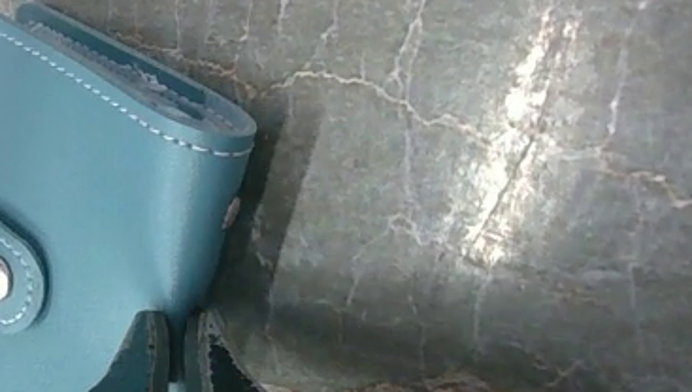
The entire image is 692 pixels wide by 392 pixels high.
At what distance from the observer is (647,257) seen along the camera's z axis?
11.4 centimetres

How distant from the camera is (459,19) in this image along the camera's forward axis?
125 millimetres

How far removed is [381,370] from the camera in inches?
5.40

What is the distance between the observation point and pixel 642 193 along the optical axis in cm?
11.4

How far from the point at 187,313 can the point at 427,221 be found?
0.04 m

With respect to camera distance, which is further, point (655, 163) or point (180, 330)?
point (180, 330)

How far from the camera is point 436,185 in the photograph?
129mm

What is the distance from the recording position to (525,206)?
4.81 inches

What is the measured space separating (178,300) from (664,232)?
0.07 metres

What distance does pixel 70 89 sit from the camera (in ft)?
0.47

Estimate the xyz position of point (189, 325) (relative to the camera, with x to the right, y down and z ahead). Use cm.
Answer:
(-2.6, 2.1, 13.2)

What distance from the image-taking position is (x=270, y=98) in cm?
14.4

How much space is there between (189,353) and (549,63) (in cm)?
6.5

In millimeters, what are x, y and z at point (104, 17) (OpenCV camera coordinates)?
(-50, -37, 165)

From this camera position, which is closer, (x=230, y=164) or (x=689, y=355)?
(x=689, y=355)

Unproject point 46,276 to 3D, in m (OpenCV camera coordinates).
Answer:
(-0.059, 0.016, 0.152)

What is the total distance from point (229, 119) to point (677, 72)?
6.7 centimetres

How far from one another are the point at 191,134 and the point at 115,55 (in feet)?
0.12

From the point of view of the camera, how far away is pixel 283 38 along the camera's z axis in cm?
14.1

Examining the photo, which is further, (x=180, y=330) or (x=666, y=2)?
(x=180, y=330)
